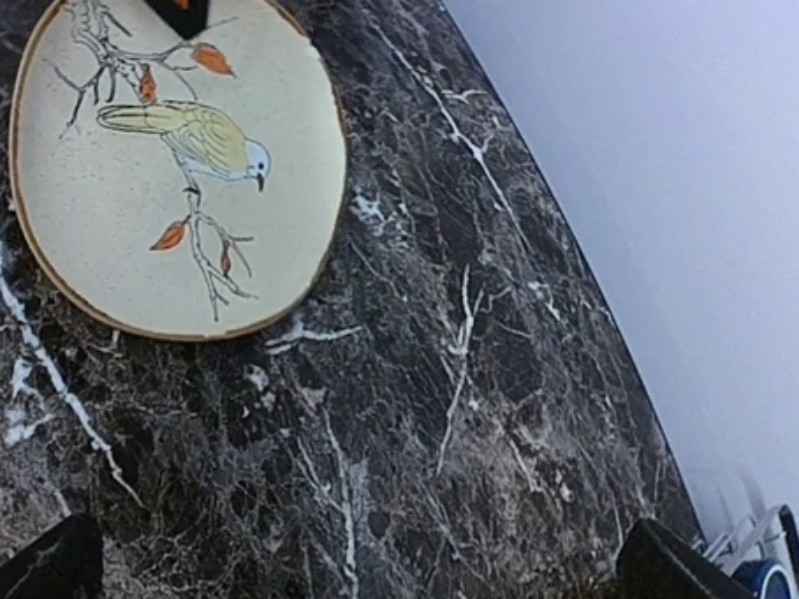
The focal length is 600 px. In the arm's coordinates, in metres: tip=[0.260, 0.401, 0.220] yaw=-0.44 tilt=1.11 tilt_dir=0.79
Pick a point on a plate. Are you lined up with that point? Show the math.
Plate: at (175, 150)
Going straight down, the gripper lands at: (116, 563)
Offset right in the picture: about -0.015 m, after correcting for the viewing angle (in raw pixels, the point is right of the landing spot)
Offset up in the picture: about 0.196 m
Picture right, in the arm's axes = (cos(yaw), sin(yaw)) = (cos(-0.44), sin(-0.44)) = (0.905, -0.426)
Picture up, in the arm's axes = (-sin(yaw), cos(yaw)) = (0.426, 0.905)
Move = offset right * picture right + offset up * picture up = -0.015 * (0.905, -0.426) + 0.196 * (0.426, 0.905) = (0.070, 0.184) m
Target = tip + move = (0.260, 0.401) + (0.070, 0.184) = (0.330, 0.585) m
Distance to move = sqrt(0.070^2 + 0.184^2) = 0.197 m
Lined up (within 0.02 m)? 0.197 >= 0.02, so no
